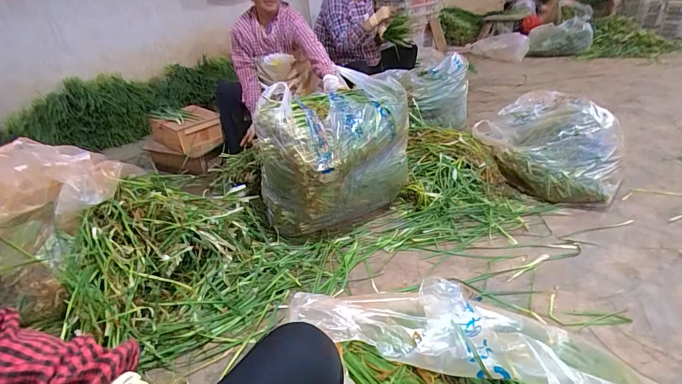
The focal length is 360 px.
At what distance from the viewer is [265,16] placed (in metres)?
1.743

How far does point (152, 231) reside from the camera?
3.695ft

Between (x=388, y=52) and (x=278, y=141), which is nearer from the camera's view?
(x=278, y=141)

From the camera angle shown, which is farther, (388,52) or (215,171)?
(388,52)

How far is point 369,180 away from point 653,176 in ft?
4.333

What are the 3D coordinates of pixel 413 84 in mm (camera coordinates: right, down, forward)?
(381, -562, 1907)

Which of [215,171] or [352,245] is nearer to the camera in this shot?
[352,245]

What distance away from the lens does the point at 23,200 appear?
110.3cm

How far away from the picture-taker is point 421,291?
0.739 metres

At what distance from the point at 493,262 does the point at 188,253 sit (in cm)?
98.0

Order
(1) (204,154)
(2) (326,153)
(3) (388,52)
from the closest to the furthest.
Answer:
1. (2) (326,153)
2. (1) (204,154)
3. (3) (388,52)

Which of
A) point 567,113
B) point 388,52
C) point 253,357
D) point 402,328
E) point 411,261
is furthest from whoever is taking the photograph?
point 388,52

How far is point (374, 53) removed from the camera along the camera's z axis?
2.391 meters

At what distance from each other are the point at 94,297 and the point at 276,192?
1.964 feet

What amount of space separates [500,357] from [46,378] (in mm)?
564

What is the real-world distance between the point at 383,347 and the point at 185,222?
76.5 cm

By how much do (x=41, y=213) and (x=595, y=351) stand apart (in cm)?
151.1

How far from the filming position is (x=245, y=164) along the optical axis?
1.693 meters

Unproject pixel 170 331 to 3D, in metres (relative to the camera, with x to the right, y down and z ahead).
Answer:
(-0.471, 0.384, 1.006)

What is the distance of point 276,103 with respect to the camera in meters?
1.211

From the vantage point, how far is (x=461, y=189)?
1.493 m

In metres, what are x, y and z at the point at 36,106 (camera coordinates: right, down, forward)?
(-1.884, -0.527, 2.257)

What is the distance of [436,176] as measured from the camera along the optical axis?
1.553m
